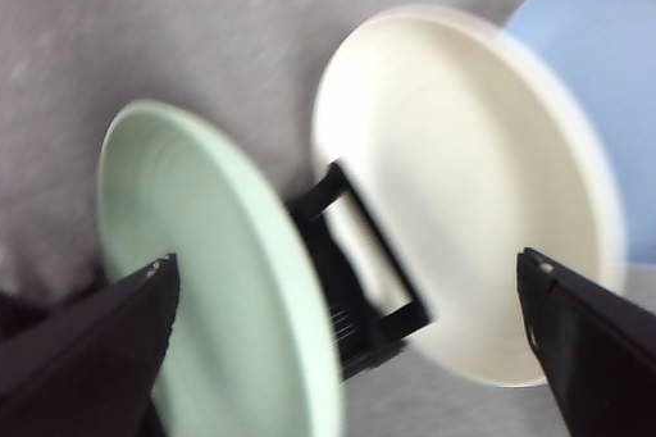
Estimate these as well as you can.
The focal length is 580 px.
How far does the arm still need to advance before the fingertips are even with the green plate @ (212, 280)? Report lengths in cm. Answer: 11.4 cm
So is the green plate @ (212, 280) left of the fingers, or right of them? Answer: left
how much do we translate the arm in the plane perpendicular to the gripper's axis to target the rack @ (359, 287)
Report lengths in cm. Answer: right 0.6 cm and down 12.5 cm
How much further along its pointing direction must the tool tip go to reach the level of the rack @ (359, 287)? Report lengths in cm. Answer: 18.2 cm
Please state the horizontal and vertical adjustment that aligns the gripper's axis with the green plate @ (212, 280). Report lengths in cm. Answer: left 6.3 cm and down 7.6 cm
